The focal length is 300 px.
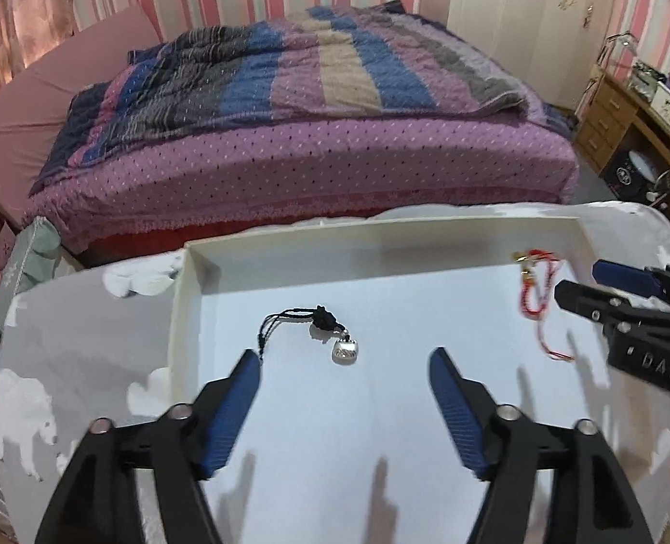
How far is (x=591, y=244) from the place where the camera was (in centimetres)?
19.1

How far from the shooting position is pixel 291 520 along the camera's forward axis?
0.130 m

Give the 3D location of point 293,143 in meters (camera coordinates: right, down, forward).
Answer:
(-0.114, -0.347, 0.750)

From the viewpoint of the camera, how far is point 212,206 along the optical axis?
85.3cm

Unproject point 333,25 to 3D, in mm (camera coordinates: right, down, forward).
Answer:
(-19, -1400, 1258)

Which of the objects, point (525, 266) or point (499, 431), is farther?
point (525, 266)

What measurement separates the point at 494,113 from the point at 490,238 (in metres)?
0.853

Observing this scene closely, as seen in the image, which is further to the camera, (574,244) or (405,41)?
(405,41)

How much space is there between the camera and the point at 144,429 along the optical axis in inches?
2.65

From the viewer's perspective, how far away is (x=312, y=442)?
0.510 ft

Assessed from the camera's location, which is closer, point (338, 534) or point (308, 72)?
point (338, 534)

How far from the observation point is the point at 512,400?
16.3cm

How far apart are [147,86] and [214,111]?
58.3 cm

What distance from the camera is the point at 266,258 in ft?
0.660

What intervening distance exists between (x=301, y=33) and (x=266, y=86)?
655 mm

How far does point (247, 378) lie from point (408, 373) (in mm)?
113

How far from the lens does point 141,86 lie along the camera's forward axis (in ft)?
2.971

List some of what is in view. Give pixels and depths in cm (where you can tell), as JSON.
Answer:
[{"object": "bracelet", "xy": [536, 294]}, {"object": "wooden desk", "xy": [633, 126]}, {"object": "white tray", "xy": [371, 243], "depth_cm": 20.2}, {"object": "silver charm", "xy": [345, 351], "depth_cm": 18.4}, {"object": "striped quilt", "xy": [294, 92], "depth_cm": 77.8}]
